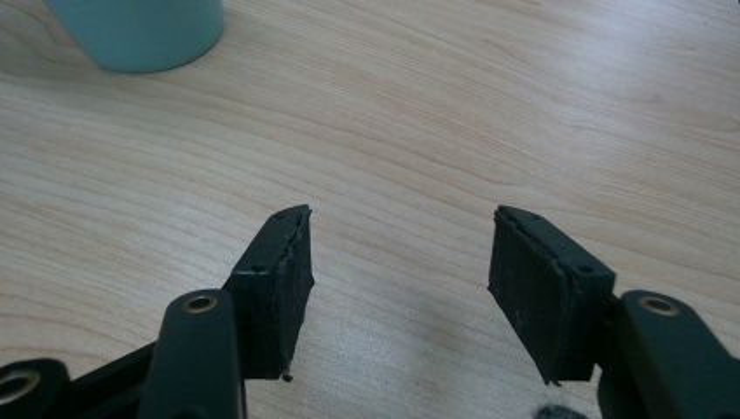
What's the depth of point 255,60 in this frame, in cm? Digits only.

18.3

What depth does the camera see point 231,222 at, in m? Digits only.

0.135

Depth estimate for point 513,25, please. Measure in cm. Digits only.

22.2

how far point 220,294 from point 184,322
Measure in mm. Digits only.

8

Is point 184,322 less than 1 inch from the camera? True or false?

false

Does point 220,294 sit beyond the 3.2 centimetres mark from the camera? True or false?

true

